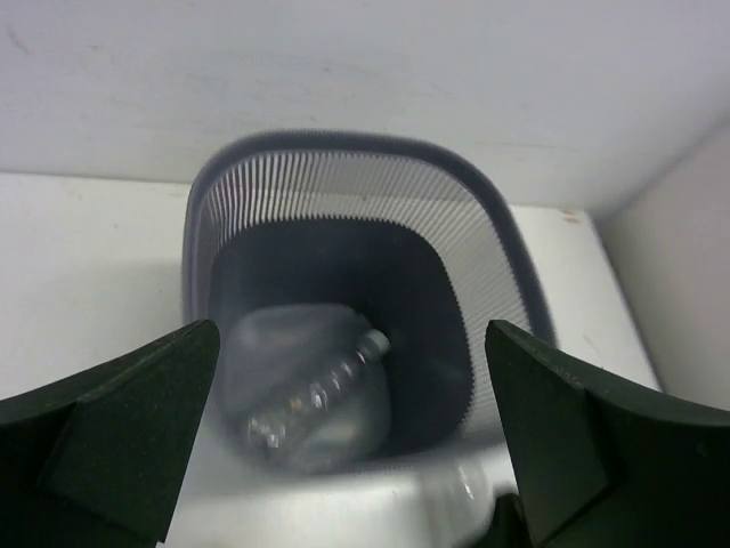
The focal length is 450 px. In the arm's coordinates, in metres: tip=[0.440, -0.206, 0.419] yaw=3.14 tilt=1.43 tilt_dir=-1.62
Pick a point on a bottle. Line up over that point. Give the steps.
Bottle: at (280, 421)
Spot straight below the gripper: (249, 479)
Offset right in the image ≈ 0.027 m
Offset up in the image ≈ 0.064 m
Image right, in the arm's axes = (cos(yaw), sin(yaw)) = (cos(3.14), sin(3.14)) = (-1.000, 0.002)
Image up, in the arm's axes = (-sin(yaw), cos(yaw)) = (-0.002, -1.000)
Move = offset right · image right + offset up · image up = 0.027 · (-1.000, 0.002) + 0.064 · (-0.002, -1.000) = (-0.027, -0.064) m
Target = tip + move = (0.440, -0.206) + (-0.027, -0.064) = (0.413, -0.270) m
Distance to move = √((-0.027)² + (-0.064)²) = 0.069 m
Lined up already (within 0.02 m)? 0.069 ≥ 0.02, so no
